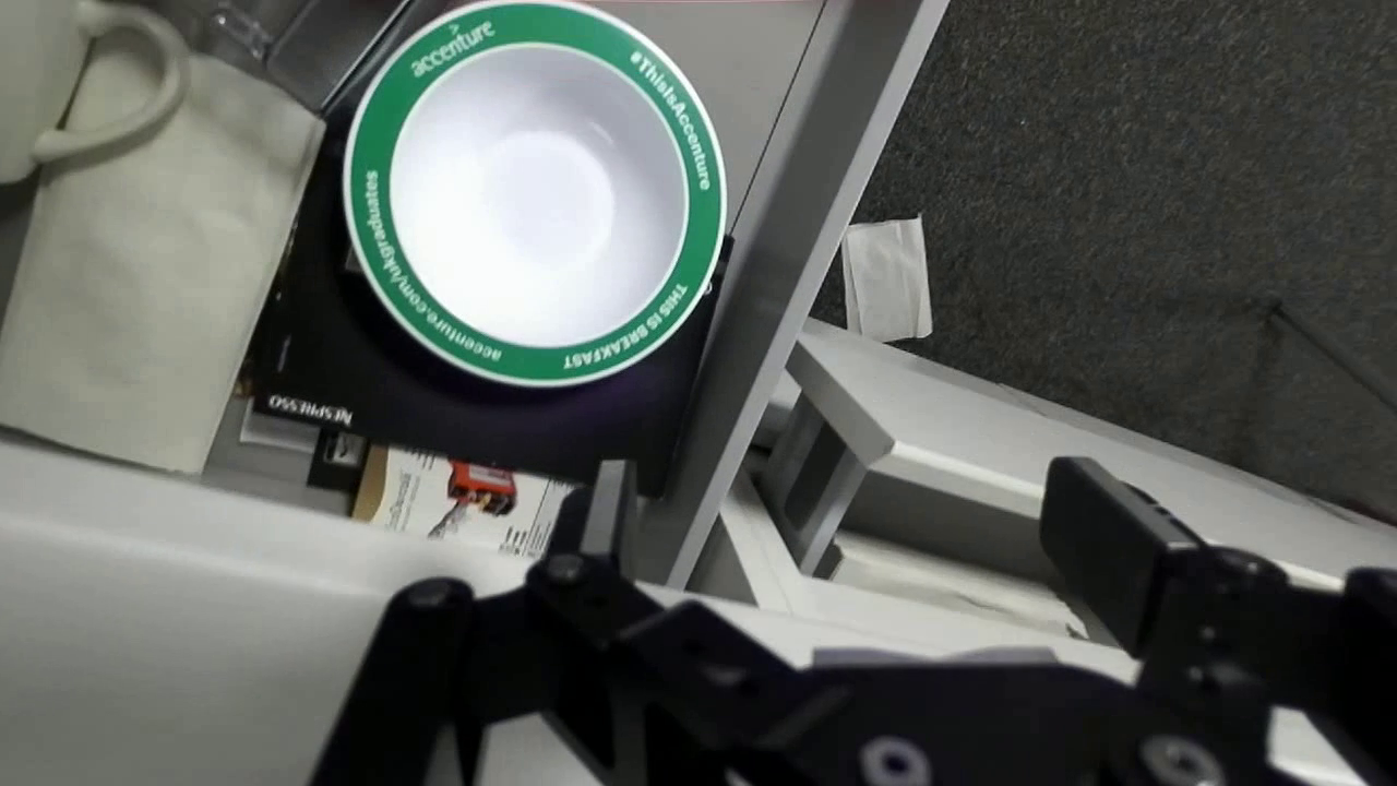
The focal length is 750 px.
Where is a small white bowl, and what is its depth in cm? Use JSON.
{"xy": [536, 189], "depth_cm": 34.4}
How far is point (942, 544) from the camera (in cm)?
49.7
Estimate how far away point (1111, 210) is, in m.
1.240
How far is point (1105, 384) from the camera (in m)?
1.377
